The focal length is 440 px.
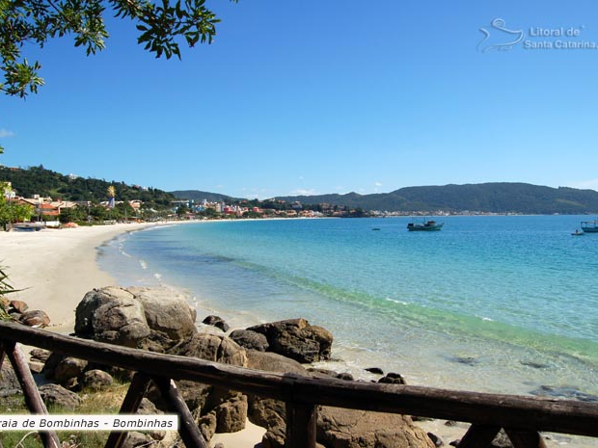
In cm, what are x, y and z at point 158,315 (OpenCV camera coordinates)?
(-306, 200, 970)

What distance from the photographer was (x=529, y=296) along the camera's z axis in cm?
2076

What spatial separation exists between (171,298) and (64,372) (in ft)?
10.7

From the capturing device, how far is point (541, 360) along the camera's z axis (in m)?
11.2

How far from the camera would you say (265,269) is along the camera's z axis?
3121 centimetres

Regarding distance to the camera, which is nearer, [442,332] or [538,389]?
[538,389]

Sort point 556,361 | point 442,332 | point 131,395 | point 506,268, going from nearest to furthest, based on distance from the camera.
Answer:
point 131,395 < point 556,361 < point 442,332 < point 506,268

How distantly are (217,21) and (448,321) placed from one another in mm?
14277

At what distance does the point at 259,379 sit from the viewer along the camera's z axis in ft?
7.90

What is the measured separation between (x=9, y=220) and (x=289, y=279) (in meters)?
20.9

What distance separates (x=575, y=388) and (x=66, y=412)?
9552 millimetres

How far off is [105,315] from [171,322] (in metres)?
1.50

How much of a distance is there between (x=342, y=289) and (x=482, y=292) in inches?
272

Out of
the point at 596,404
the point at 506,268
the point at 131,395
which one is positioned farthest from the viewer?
the point at 506,268

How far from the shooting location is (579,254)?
44005mm

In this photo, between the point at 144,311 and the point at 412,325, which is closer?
the point at 144,311

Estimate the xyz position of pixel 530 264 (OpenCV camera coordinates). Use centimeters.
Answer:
(1834, 321, 3484)

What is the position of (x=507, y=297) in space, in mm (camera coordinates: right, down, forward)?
(9712, 3412, 20509)

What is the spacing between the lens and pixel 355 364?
1068 centimetres

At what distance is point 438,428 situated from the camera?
7.42 meters

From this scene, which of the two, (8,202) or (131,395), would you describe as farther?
(8,202)

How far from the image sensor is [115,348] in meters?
2.98

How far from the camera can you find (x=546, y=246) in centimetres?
5598
